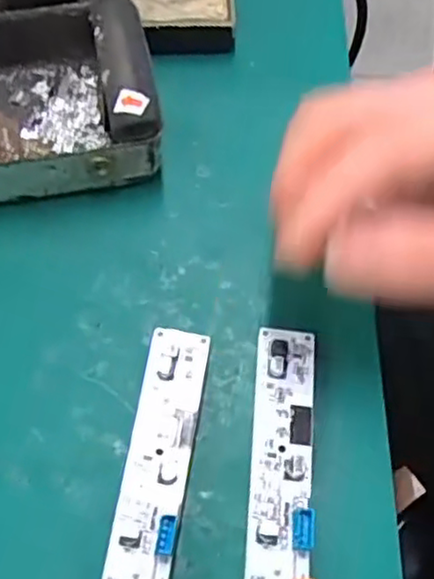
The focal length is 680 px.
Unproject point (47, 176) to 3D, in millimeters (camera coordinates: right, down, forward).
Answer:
(-68, -45, 283)

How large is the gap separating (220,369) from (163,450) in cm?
4.3

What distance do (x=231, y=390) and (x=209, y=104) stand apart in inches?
5.40

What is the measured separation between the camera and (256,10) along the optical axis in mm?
350

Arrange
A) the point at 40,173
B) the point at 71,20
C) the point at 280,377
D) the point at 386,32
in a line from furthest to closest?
the point at 386,32 > the point at 71,20 > the point at 40,173 > the point at 280,377

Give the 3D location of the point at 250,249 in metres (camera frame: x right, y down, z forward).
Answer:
(0.014, -0.016, 0.287)

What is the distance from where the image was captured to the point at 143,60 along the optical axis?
0.292 m

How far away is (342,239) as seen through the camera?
0.666 ft

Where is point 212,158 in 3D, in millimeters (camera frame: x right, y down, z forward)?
(-2, -57, 309)

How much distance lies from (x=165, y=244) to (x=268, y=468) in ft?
0.344

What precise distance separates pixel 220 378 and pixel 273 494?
0.051 meters

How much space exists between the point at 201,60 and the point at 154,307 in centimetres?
13.2

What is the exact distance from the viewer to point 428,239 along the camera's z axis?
208 millimetres

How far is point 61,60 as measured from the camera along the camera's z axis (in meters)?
0.326

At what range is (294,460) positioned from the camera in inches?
9.23

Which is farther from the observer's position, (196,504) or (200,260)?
(200,260)

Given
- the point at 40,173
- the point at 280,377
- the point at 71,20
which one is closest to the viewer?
the point at 280,377

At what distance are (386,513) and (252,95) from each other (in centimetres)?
19.7

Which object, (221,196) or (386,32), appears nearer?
(221,196)

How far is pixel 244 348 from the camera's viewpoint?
266 millimetres

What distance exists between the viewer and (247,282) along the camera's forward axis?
0.279 m

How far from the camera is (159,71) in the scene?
327 millimetres
